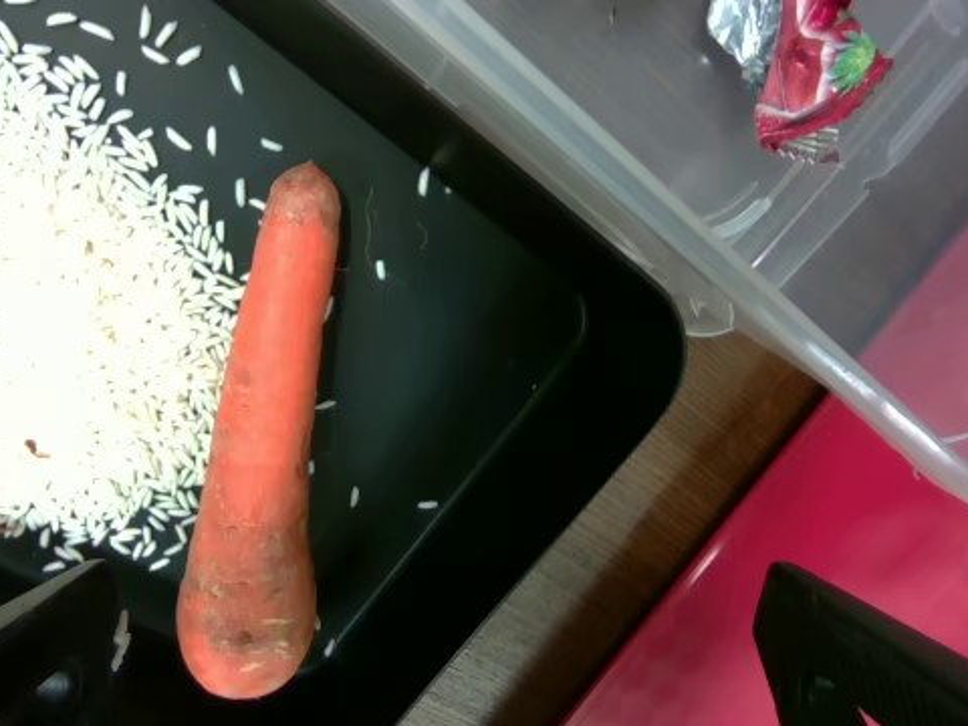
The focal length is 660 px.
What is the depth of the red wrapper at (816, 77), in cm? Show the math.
Real span ≈ 2.3 cm
Edges: (771, 68), (872, 89)
Apparent span = √((872 − 771)² + (89 − 68)²) = 103 px
Distance = focal length × real span ÷ apparent span = 660 × 2.3 ÷ 103 = 14.7 cm
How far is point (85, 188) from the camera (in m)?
0.161
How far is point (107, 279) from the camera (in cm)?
16.8
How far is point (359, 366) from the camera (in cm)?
19.0
